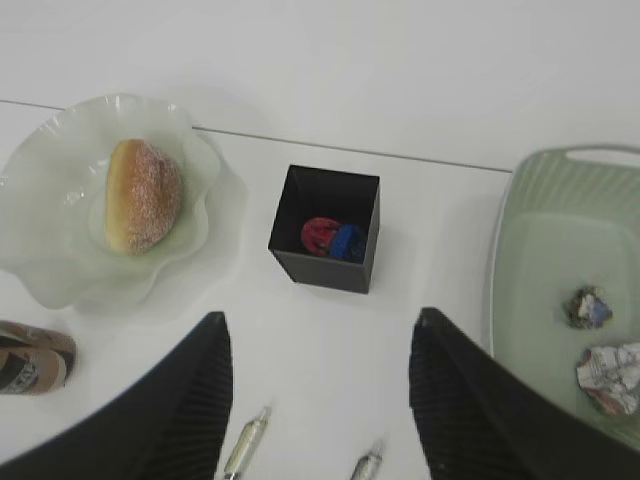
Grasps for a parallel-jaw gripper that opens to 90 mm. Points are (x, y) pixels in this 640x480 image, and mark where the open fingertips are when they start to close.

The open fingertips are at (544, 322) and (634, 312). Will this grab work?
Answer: Yes

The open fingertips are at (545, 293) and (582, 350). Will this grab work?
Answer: No

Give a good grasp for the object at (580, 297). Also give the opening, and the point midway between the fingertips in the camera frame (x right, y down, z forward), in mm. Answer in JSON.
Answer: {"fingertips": [[568, 281], [607, 337]], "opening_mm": 53, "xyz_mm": [221, 73, 413]}

